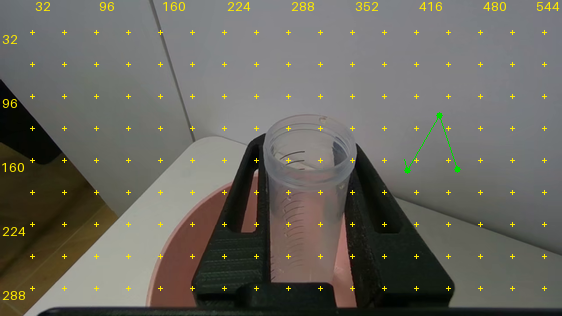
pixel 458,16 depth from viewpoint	6.3 inches
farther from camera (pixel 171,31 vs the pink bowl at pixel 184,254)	pixel 171,31
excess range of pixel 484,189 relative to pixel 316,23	1.7 inches
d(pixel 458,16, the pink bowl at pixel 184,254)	8.4 inches
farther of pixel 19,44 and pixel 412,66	pixel 19,44
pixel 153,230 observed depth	10.0 inches
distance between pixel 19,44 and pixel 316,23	16.4 inches
